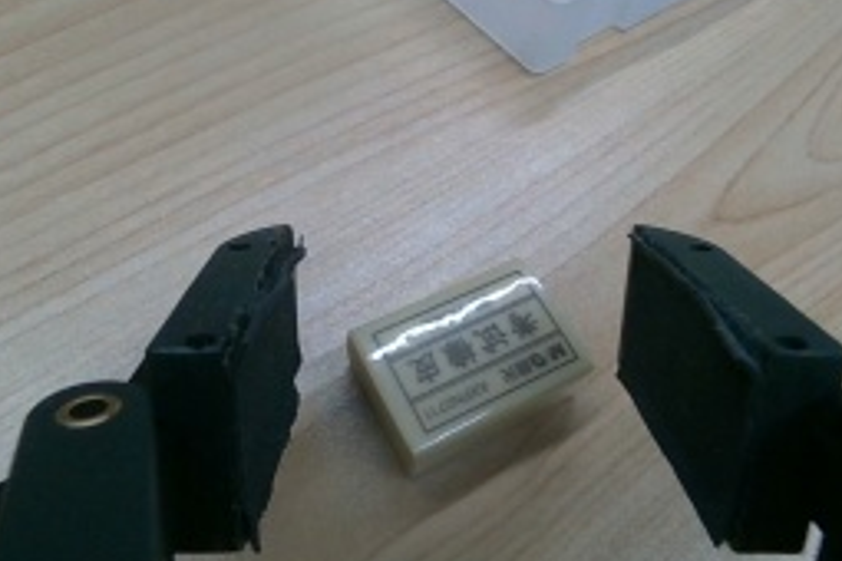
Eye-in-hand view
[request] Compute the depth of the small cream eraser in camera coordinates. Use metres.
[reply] I'd say 0.109 m.
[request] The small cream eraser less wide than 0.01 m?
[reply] No
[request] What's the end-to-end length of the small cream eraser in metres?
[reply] It's 0.032 m long.
